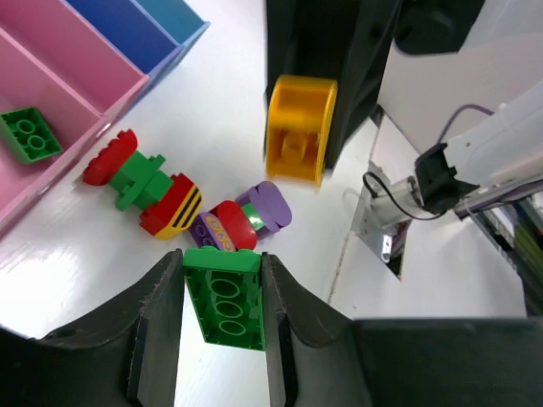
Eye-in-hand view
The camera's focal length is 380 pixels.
The estimated width of the green square plastic brick at [22, 129] is 0.036m.
The photo places the purple brick at [208, 232] at a depth of 0.394m.
The 3D distance between the purple brick at [208, 232] and the green square plastic brick at [22, 129] comes to 0.194m.
